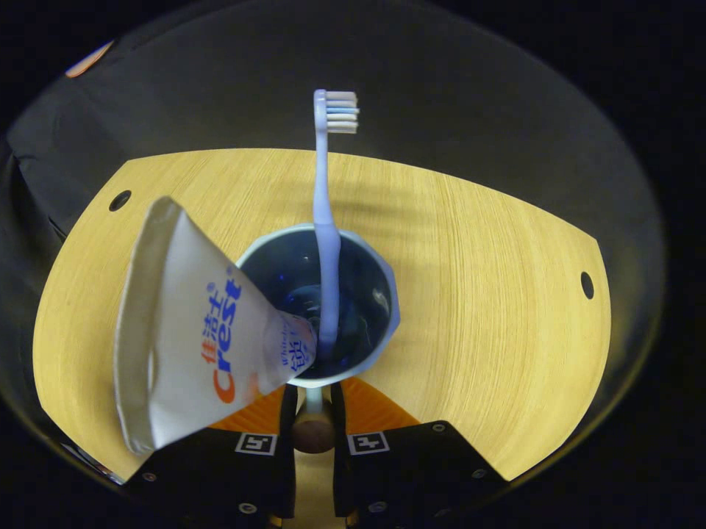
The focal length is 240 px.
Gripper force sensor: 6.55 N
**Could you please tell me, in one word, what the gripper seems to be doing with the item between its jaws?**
Grasping

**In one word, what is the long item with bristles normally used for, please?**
Brushing

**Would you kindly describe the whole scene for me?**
A light blue cup stands on a light wood-grain desktop, holding a pale blue-purple toothbrush and a white Crest toothpaste tube. A black and orange gripper with square printed markers reaches in from the bottom of the view. The area beyond the desk is dark.

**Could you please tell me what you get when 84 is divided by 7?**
It is 12.

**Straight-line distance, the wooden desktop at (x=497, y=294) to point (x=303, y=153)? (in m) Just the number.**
0.329

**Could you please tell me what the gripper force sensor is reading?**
The gripper force sensor is reading 6.55 N.

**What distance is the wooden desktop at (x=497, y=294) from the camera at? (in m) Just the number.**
0.232

